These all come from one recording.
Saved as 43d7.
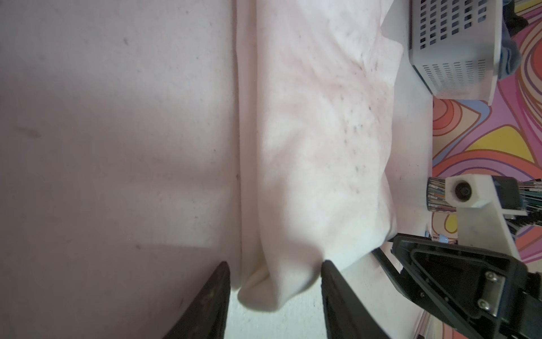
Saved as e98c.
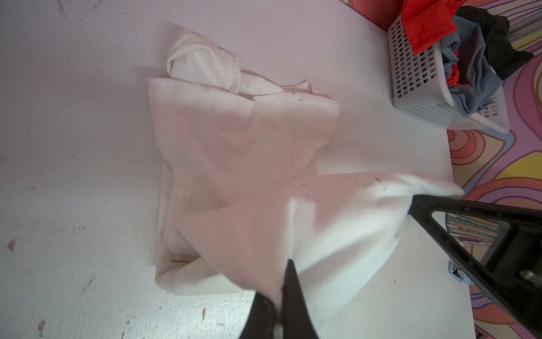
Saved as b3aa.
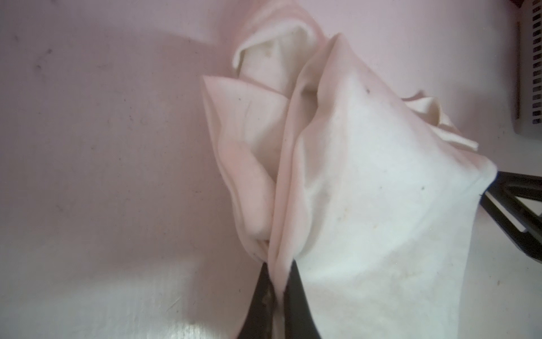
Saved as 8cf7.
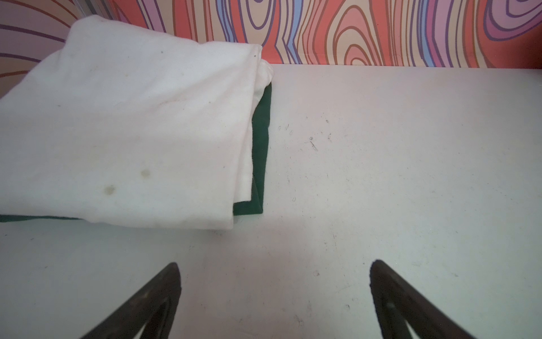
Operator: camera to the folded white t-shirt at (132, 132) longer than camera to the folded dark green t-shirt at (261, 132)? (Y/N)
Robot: N.
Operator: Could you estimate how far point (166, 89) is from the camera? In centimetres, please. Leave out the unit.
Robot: 18.6
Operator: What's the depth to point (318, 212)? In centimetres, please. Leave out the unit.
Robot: 18.6
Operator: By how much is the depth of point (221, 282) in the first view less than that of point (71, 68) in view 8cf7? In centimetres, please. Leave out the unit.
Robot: 10.0
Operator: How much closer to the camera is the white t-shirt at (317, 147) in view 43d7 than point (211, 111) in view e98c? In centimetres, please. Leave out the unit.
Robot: 13.8
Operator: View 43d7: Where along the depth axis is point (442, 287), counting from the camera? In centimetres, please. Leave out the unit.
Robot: 16.4
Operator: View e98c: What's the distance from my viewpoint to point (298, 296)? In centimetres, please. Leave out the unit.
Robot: 7.0
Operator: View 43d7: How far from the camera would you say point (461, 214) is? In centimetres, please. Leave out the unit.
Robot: 21.8
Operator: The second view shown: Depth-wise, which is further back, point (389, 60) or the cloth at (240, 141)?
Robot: point (389, 60)
